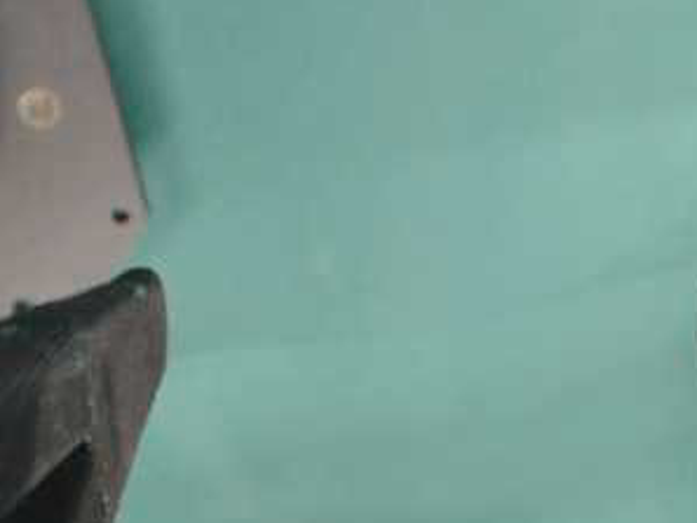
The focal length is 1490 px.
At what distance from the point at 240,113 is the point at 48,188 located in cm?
5.8

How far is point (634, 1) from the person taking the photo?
0.420 metres

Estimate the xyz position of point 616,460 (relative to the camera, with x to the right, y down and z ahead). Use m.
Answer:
(0.089, 0.066, 0.495)

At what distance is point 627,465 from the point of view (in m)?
0.496

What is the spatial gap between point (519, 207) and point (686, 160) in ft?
0.170

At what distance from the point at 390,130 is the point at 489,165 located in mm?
32

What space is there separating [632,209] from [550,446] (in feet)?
0.290

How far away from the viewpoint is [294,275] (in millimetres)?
455

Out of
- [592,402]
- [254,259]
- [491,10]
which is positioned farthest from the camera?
[592,402]

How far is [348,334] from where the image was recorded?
46.5 centimetres

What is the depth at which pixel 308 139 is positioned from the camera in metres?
0.434

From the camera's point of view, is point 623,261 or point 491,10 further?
point 623,261

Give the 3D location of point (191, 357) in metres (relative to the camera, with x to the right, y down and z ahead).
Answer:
(-0.049, 0.030, 0.466)

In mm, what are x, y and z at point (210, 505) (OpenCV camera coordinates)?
(-45, 80, 493)

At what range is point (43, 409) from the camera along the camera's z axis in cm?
12.9

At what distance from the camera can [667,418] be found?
48.8 cm

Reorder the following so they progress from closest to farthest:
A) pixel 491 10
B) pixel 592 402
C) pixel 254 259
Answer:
pixel 491 10, pixel 254 259, pixel 592 402

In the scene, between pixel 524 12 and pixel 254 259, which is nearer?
pixel 524 12

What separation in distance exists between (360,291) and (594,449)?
0.328ft

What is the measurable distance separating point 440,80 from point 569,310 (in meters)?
0.089

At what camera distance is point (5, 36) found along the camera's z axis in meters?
0.400

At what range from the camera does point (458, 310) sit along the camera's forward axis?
18.25 inches
